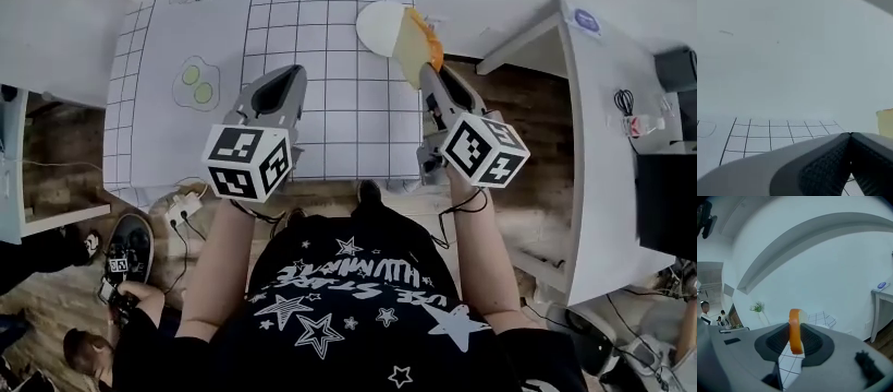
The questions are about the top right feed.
Operator: Point [758, 90] — depth, in m? Number only.
Robot: 0.537
Operator: Say whether point [760, 101] sits closer to the lens than point [729, 44] does. True or false?
Robot: false
Operator: What's the camera depth reading for point [754, 103], in m? Number only.
Robot: 0.551
Operator: For point [840, 15] and point [843, 141], whose distance to the camera is larger?
Robot: point [840, 15]
Operator: What's the distance to point [761, 70] from the camera position, in m? Number only.
Robot: 0.514
